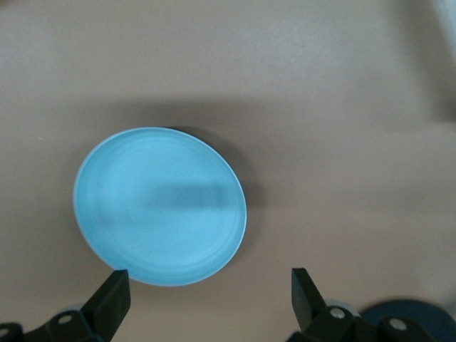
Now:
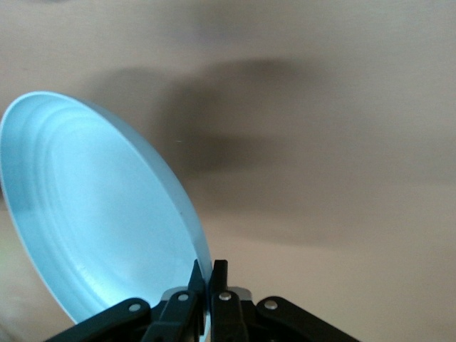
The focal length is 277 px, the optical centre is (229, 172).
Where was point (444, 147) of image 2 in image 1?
[243, 138]
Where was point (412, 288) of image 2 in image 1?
[255, 276]
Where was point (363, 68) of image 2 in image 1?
[175, 74]
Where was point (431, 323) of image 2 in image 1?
[278, 313]
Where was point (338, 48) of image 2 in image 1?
[156, 59]
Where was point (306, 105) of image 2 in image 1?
[139, 104]
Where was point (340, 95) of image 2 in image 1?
[163, 95]
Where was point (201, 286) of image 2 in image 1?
on the gripper
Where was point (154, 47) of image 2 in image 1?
[11, 51]
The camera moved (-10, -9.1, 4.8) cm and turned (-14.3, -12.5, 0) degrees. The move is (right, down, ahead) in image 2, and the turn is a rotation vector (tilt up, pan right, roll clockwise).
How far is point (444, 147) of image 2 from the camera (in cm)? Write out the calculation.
Same point in image 1: (243, 138)
Lens distortion: small
With the camera's turn undone = (243, 138) rotated by (14.3, 12.5, 0) degrees = (309, 61)
Shift in x = 309 - 444 = -135 px
Pixels from centre = 309 - 229 = 80 px
Depth = (focal length × move right - pixels from centre × move ahead) / shift = (277 × (-10) - 80 × 4.8) / (-135) = (-2770 - 384) / (-135) = -3154 / (-135) = 23.4 cm
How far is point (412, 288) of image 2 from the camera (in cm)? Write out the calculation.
Same point in image 1: (255, 276)
Lens distortion: small
With the camera's turn undone = (255, 276) rotated by (14.3, 12.5, 0) degrees = (315, 205)
Shift in x = 315 - 412 = -97 px
Pixels from centre = 315 - 229 = 86 px
Depth = (focal length × move right - pixels from centre × move ahead) / shift = (277 × (-10) - 86 × 4.8) / (-97) = (-2770 - 412.8) / (-97) = -3182.8 / (-97) = 32.8 cm
